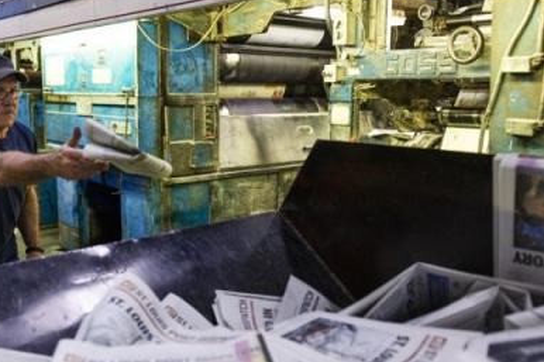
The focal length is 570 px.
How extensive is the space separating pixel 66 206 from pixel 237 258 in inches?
141

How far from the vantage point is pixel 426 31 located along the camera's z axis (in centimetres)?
388

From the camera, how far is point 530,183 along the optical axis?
118 centimetres

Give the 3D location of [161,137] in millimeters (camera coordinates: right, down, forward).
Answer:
(-759, -299, 3845)

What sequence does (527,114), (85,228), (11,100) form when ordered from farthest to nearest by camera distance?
(85,228)
(527,114)
(11,100)

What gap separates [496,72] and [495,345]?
6.37 feet

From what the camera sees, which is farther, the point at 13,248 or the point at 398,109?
the point at 398,109

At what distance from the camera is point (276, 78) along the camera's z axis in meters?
4.96

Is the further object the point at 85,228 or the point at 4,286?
the point at 85,228

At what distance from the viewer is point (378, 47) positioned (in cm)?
372

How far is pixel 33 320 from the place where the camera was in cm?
115

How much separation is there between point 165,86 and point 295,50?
1.57 m

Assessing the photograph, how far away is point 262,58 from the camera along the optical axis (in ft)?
15.4

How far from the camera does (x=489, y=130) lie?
2.59m

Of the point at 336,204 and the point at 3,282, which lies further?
the point at 336,204

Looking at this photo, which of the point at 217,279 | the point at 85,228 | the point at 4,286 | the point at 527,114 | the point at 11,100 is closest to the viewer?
the point at 4,286

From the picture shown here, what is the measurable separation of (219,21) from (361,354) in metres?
3.17

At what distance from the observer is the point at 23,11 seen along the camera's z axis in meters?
4.20

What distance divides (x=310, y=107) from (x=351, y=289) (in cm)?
390

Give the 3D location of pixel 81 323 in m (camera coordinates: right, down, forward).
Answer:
(-0.40, 0.30, 1.18)

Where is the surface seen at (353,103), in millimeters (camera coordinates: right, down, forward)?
(528, -508, 3737)

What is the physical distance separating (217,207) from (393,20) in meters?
1.88

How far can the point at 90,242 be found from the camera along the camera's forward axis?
4665mm
